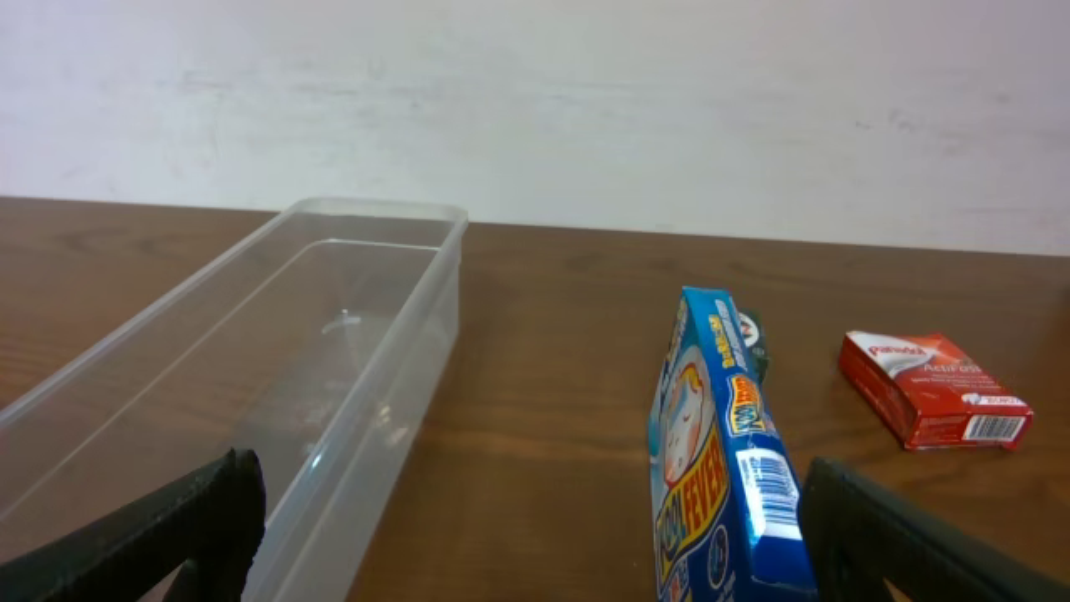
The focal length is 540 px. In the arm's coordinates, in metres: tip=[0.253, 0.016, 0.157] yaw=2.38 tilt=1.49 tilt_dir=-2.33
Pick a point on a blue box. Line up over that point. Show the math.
Blue box: at (729, 550)
Where the gripper would land: below the picture
Offset right in the picture ≈ 0.053 m
Offset up in the picture ≈ 0.028 m
Picture right, in the arm's axes = (cos(yaw), sin(yaw)) = (cos(2.38), sin(2.38)) = (-0.724, 0.690)
Picture up, in the arm's axes = (-sin(yaw), cos(yaw)) = (-0.690, -0.724)
Move = offset right × picture right + offset up × picture up = 0.053 × (-0.724, 0.690) + 0.028 × (-0.690, -0.724) = (-0.058, 0.016) m
New position = tip + move = (0.253, 0.016) + (-0.058, 0.016) = (0.195, 0.032) m
Distance to move = √((-0.058)² + 0.016²) = 0.060 m
Lined up before moving (within 0.02 m)? 0.060 ≥ 0.02, so no
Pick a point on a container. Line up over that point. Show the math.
Container: at (280, 360)
Where the gripper would land: below the picture
Offset right in the picture ≈ -0.180 m
Offset up in the picture ≈ 0.243 m
Picture right, in the arm's axes = (cos(yaw), sin(yaw)) = (cos(2.38), sin(2.38)) = (-0.724, 0.690)
Picture up, in the arm's axes = (-sin(yaw), cos(yaw)) = (-0.690, -0.724)
Move = offset right × picture right + offset up × picture up = -0.180 × (-0.724, 0.690) + 0.243 × (-0.690, -0.724) = (-0.037, -0.300) m
New position = tip + move = (0.253, 0.016) + (-0.037, -0.300) = (0.216, -0.284) m
Distance to move = √((-0.037)² + (-0.300)²) = 0.302 m
Lined up before moving (within 0.02 m)? 0.302 ≥ 0.02, so no
